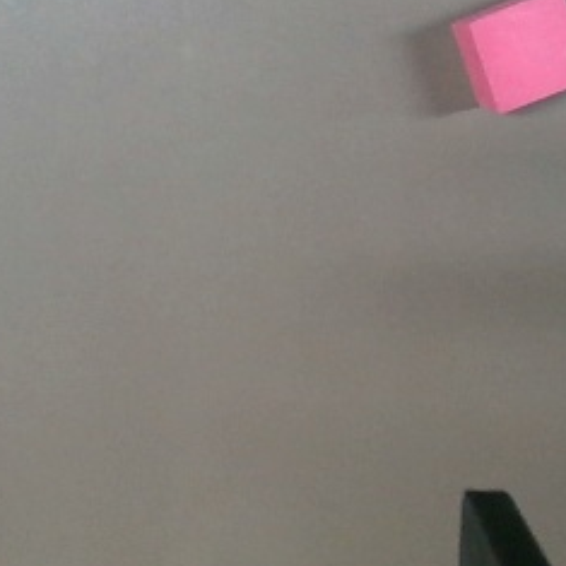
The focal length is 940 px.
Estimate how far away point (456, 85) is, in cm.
62.3
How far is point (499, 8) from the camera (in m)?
0.61
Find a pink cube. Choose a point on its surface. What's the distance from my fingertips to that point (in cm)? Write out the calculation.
Where the fingertips would meet: pixel (187, 541), depth ≈ 16.4 cm
Pink cube: pixel (523, 56), depth ≈ 56.0 cm
Forward = object depth - fingertip depth = 56.0 - 16.4 = 39.6 cm
Right of the fingertips ≈ 17.7 cm
Down from the fingertips ≈ -14.2 cm
Straight-line distance = sqrt(forward^2 + right^2 + down^2) = sqrt(39.6^2 + 17.7^2 + (-14.2)^2) = 45.6 cm
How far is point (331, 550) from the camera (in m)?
0.69
